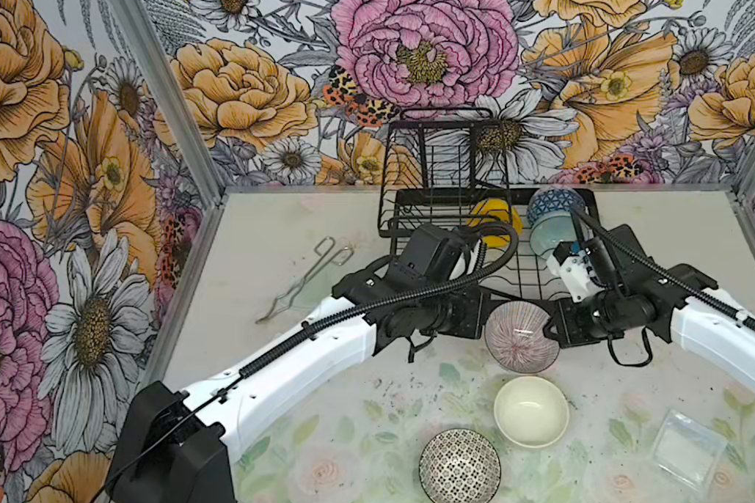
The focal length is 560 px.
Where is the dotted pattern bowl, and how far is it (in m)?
(460, 461), 0.847 m
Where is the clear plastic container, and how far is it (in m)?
(684, 449), 0.877 m
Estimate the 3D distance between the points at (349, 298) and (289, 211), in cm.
70.2
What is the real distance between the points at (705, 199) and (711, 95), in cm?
24.9
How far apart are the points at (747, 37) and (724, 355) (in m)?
0.712
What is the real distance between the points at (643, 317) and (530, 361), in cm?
26.5
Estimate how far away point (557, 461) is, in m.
0.863
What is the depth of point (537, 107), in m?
1.118
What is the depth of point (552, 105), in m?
1.114
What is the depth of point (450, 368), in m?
0.963
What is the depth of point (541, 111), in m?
1.117
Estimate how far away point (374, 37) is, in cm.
100.4
